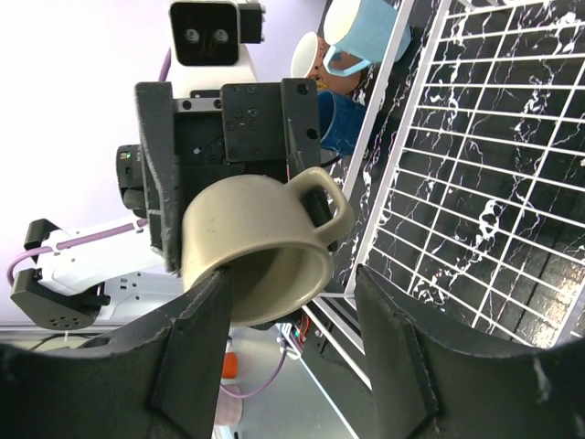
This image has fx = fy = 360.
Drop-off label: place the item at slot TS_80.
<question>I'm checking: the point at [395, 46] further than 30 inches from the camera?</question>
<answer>No.</answer>
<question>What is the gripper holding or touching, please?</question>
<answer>A beige mug.</answer>
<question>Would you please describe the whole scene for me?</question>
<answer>A robot's gripper is working over a dark surface with white marble-like veins, where a white wire rack or basket stands. Several mugs are in view, and another robot arm with a dark gripper is visible on the left. The background on the left is a pale, plain surface.</answer>
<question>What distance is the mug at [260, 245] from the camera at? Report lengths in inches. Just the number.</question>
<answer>5</answer>
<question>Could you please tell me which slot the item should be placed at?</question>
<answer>The item should be placed at slot TS_80.</answer>
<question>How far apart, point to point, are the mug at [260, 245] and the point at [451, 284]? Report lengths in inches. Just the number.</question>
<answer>14</answer>
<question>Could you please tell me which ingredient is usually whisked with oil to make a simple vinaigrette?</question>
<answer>Vinegar.</answer>
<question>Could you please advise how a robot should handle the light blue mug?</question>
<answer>Grip it gently but firmly by its handle or rim, and avoid knocking it against the things beside it.</answer>
